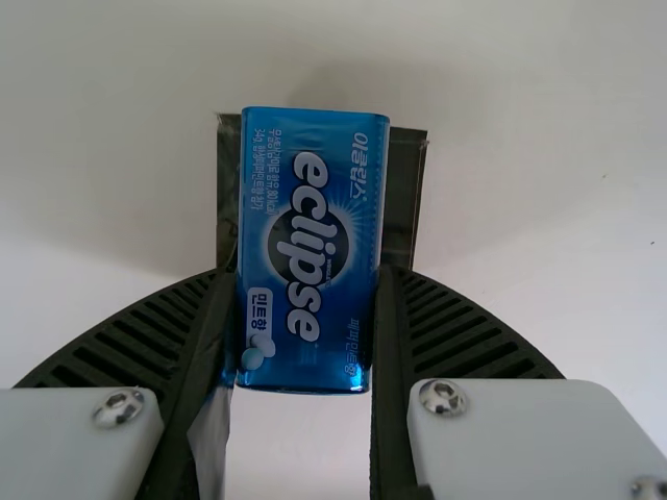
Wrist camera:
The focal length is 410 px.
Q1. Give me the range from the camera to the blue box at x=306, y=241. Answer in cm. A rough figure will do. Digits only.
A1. 11

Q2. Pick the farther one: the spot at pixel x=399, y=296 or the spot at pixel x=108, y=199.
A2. spot at pixel x=108, y=199

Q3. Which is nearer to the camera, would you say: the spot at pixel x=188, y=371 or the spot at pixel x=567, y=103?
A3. spot at pixel x=188, y=371

